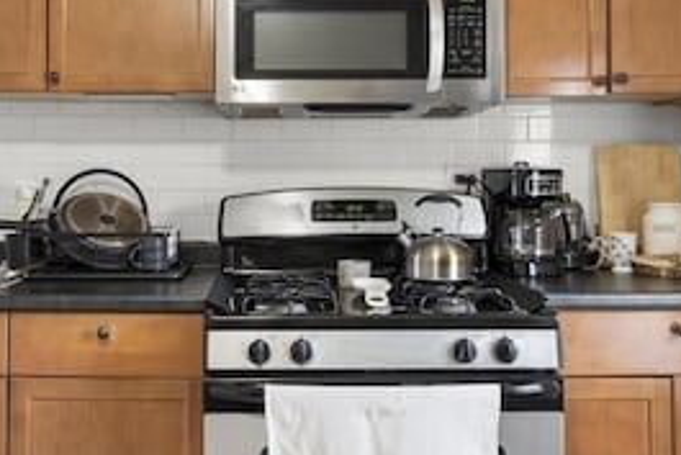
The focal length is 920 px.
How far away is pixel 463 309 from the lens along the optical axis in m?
2.18

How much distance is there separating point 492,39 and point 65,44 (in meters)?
1.23

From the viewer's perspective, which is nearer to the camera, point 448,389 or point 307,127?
point 448,389

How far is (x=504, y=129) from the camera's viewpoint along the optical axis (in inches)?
120

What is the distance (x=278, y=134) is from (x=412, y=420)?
4.11ft

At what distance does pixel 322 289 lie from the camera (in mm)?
2363

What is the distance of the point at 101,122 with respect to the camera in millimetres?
2949

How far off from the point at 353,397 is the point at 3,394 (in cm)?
90

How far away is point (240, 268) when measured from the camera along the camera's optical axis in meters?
2.76

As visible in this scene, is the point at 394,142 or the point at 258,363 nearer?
the point at 258,363

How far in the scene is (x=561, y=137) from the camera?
3071 millimetres

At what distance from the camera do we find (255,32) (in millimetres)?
2574

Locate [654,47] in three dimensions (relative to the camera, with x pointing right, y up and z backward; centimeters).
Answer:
(91, 53, -273)

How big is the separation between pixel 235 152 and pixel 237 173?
7 cm

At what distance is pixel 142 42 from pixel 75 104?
455 millimetres

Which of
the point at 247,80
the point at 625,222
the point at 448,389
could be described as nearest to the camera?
the point at 448,389

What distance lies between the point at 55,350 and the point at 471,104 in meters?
1.33

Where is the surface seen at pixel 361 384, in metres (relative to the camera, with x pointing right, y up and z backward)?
(0.04, -0.34, -2.07)

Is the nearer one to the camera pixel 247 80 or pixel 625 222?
pixel 247 80

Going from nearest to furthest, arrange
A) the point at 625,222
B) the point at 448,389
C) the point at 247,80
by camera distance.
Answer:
the point at 448,389 < the point at 247,80 < the point at 625,222

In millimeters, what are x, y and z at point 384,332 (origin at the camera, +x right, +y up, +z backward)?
(94, -234, -2095)

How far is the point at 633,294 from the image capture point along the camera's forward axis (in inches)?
93.7

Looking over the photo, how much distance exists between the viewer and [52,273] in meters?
2.69
